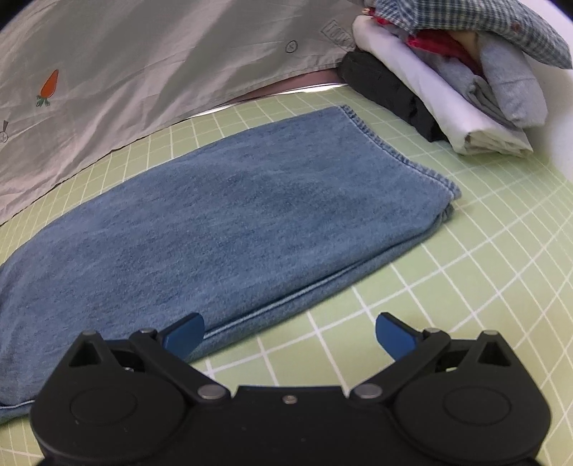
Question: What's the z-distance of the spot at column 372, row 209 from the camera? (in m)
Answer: Around 0.224 meters

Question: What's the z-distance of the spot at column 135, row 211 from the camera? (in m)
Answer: Around 0.237 meters

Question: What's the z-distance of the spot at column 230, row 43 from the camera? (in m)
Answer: Around 0.328 meters

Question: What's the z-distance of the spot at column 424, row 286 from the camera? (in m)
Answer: Around 0.185 meters

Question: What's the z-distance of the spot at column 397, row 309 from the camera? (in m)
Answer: Around 0.177 meters

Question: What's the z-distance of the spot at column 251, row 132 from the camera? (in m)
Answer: Around 0.310 meters

